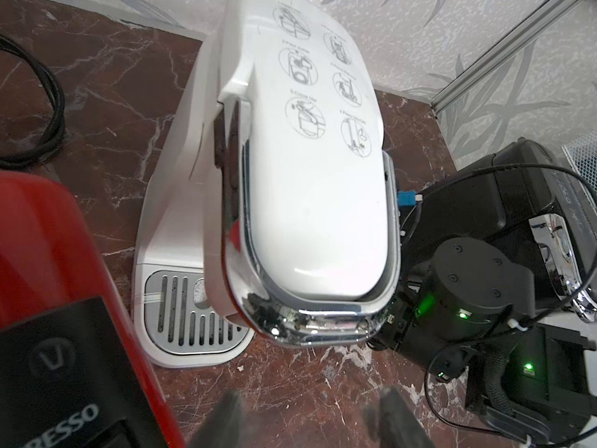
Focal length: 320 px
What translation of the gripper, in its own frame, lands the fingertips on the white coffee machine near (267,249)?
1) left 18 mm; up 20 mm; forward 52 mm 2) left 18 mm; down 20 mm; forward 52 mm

1

